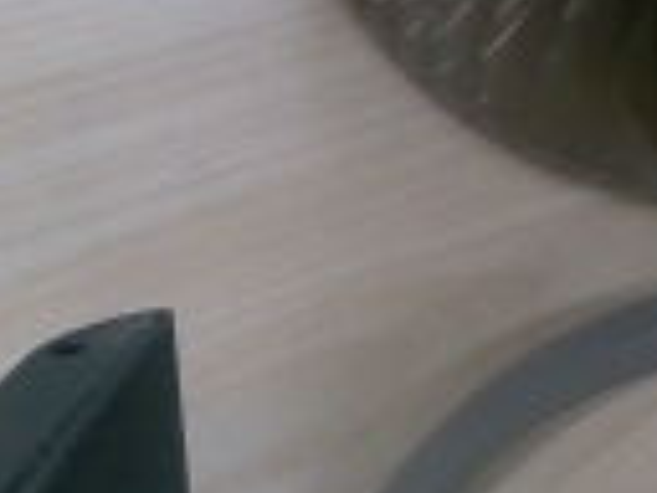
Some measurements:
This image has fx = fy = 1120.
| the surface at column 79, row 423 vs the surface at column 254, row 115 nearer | The surface at column 79, row 423. |
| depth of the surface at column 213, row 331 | 7.7 in. |
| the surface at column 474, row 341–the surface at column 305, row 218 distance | 1.5 in. |
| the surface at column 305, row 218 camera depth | 8.3 in. |
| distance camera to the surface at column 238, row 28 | 9.1 in. |
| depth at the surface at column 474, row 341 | 7.9 in. |
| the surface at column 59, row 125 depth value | 8.4 in. |
